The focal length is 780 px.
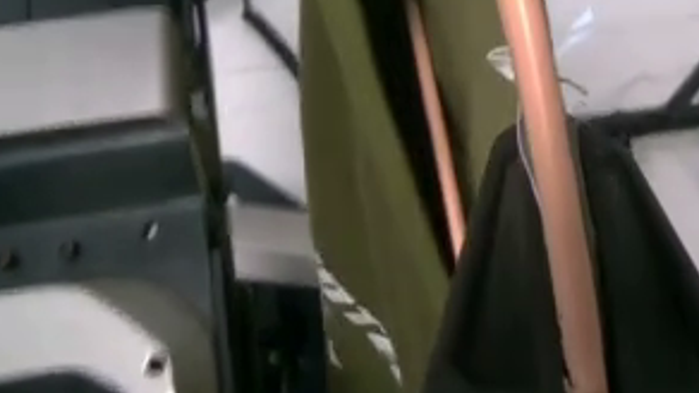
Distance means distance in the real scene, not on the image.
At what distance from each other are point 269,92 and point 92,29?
0.76 m

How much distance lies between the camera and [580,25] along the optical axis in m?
1.15

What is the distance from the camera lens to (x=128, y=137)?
0.34 metres

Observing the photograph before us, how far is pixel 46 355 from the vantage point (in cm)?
32.6

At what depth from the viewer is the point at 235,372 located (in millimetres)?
345

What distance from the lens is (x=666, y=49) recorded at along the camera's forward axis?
1.13m

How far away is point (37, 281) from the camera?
35.0 centimetres

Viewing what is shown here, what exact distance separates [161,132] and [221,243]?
0.06 m

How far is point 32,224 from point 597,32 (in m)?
0.97

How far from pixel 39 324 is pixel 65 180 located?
60 millimetres

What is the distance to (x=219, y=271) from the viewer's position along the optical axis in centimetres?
34.9

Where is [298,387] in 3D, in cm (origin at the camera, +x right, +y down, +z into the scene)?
(-4.7, 18.9, 80.2)

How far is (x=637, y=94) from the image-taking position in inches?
43.75

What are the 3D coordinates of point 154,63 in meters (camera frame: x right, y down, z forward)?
(-0.080, -0.056, 0.344)

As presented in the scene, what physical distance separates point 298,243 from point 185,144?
50.0cm

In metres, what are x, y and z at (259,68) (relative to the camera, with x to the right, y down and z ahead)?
(-0.121, -0.181, 1.122)

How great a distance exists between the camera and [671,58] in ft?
3.69
